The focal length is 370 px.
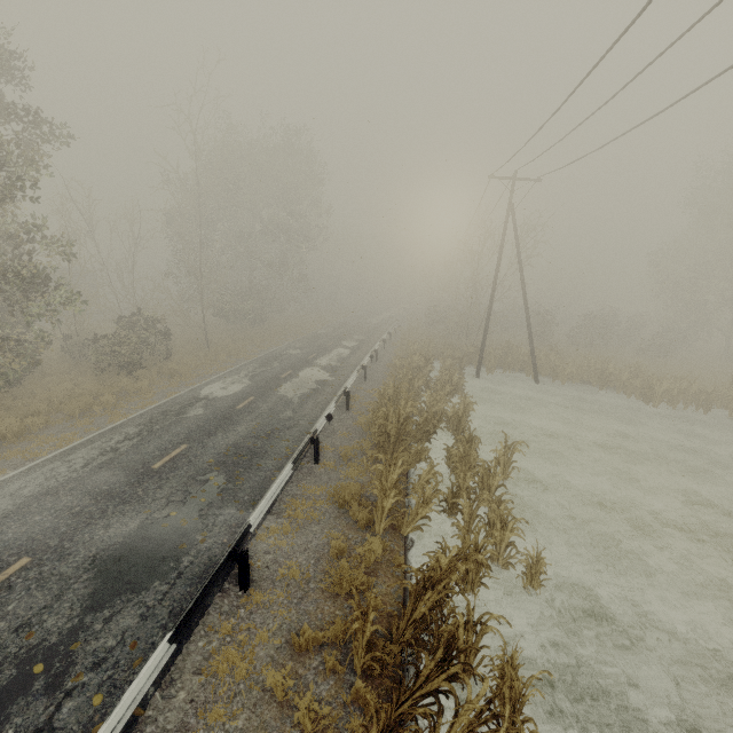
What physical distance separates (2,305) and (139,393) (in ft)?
27.3

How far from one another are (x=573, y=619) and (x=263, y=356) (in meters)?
22.1

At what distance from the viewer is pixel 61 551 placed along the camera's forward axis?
7.41 m

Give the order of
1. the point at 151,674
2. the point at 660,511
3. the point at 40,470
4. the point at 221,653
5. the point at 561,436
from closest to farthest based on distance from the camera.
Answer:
the point at 151,674, the point at 221,653, the point at 40,470, the point at 660,511, the point at 561,436

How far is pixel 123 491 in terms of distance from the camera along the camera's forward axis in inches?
372

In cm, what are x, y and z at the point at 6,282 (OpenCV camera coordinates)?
(-1142, -267, 1162)

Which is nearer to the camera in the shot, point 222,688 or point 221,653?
point 222,688

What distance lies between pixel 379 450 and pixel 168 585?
7098 mm

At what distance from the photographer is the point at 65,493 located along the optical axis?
9.30m

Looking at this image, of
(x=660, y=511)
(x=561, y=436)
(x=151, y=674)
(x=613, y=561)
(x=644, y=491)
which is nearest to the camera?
(x=151, y=674)

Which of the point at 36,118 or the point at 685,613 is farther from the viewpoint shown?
the point at 36,118

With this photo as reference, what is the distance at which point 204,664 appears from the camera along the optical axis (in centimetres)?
569

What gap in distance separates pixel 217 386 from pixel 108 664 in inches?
548

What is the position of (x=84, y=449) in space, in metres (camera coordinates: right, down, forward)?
(-8.97, 2.64, 11.65)

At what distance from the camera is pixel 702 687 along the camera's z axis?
629 centimetres

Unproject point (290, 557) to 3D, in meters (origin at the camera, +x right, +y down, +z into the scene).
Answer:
(-1.65, 4.13, 7.94)

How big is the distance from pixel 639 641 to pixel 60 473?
47.0ft

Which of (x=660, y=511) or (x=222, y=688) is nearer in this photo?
(x=222, y=688)

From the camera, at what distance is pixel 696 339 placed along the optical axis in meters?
32.8
